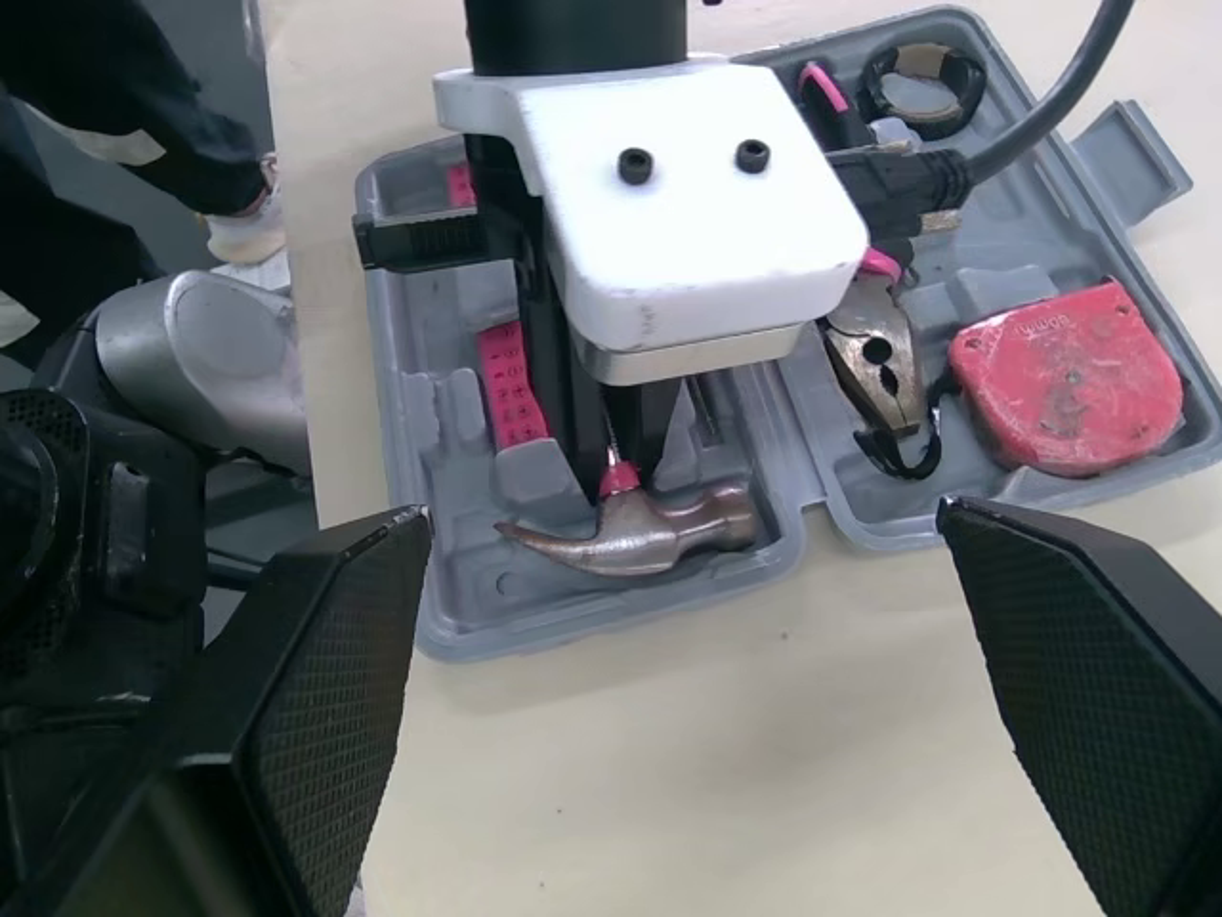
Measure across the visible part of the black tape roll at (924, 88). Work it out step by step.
Physical span ≈ 4.3 cm
Edges: (865, 68), (977, 107)
Span in pixels = √((977 - 865)² + (107 - 68)²) = 119 px
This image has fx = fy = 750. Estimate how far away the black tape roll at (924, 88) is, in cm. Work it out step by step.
Distance from the camera = focal length · physical span / span in pixels = 750 · 4.3 / 119 = 27.1 cm
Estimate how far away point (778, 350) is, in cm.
11.9
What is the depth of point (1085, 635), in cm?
7.0
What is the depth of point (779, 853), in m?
0.193
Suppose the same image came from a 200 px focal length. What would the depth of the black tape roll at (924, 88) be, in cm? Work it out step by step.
Distance from the camera = focal length · physical span / span in pixels = 200 · 4.3 / 119 = 7.2 cm
